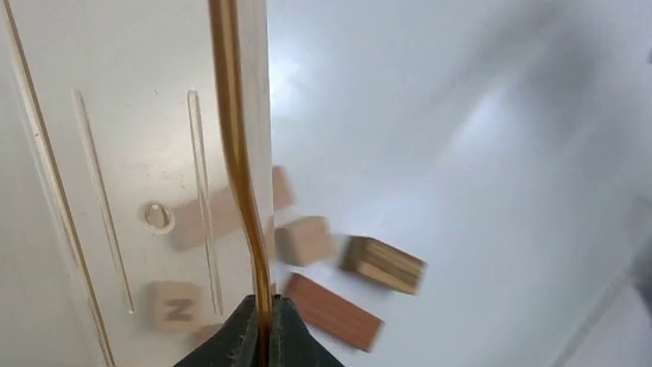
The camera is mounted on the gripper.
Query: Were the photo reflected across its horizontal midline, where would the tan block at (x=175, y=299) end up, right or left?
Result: left
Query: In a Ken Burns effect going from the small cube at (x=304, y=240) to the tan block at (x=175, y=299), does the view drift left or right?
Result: left
